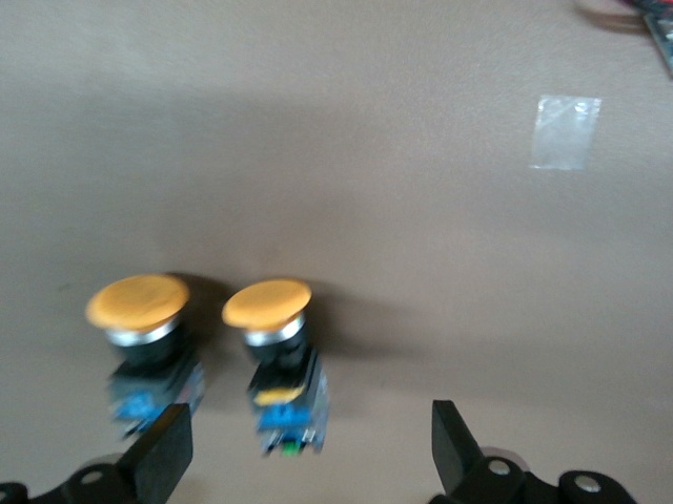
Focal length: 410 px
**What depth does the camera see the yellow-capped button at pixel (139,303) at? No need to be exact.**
179mm

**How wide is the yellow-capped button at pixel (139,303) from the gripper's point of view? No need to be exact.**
41mm

